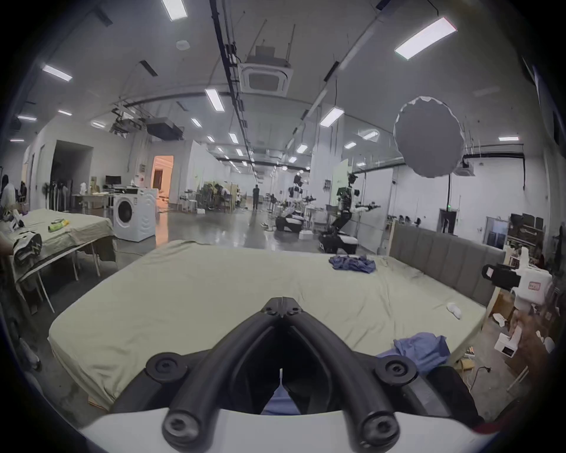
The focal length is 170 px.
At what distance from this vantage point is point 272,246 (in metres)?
3.072

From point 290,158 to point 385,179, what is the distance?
5881 millimetres

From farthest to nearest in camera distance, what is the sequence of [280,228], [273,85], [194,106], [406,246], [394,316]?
[194,106] → [280,228] → [273,85] → [406,246] → [394,316]

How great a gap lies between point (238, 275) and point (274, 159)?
8.229 metres

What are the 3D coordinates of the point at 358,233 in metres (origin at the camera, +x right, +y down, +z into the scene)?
(1.816, 0.155, 3.781)

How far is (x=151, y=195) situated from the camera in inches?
85.74

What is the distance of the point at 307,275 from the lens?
882mm

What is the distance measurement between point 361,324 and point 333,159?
6738 millimetres

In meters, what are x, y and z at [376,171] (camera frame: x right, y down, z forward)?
(2.019, -1.199, 3.130)

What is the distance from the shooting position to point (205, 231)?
3.453 m

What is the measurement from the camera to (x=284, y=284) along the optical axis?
2.490 feet

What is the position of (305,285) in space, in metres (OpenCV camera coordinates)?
(0.107, 0.278, 0.759)

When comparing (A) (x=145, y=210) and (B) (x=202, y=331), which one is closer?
(B) (x=202, y=331)

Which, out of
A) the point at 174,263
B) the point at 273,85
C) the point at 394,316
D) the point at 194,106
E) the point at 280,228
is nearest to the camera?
the point at 394,316

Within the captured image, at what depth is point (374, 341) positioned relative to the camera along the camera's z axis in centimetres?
39.9

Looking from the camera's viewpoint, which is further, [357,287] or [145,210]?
[145,210]

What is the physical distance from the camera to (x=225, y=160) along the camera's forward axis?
7286 millimetres

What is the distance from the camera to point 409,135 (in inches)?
48.10

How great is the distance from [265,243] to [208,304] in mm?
2694

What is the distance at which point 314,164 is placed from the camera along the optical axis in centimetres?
633.8

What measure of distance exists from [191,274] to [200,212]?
5.693 metres

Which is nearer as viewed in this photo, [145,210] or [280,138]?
[145,210]

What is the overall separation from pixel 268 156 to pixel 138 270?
27.755 feet
